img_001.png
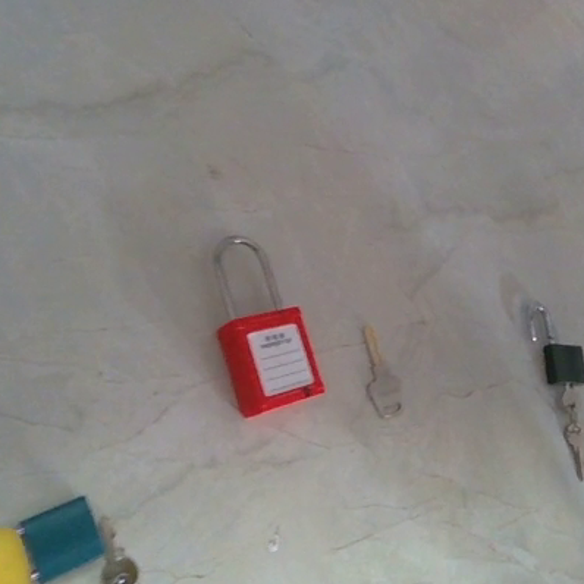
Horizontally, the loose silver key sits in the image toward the right.
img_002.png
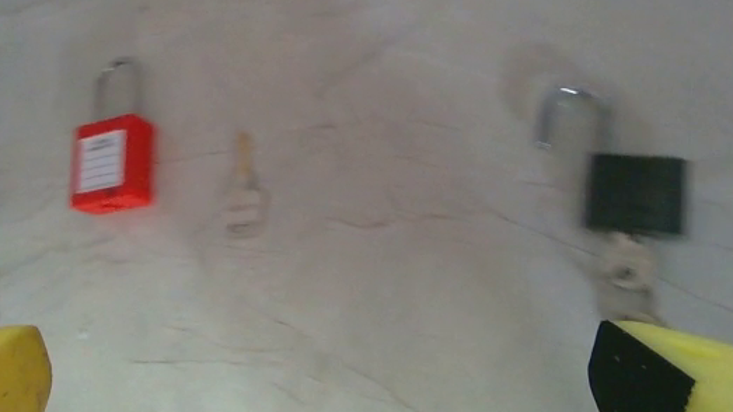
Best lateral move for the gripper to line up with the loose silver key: left.
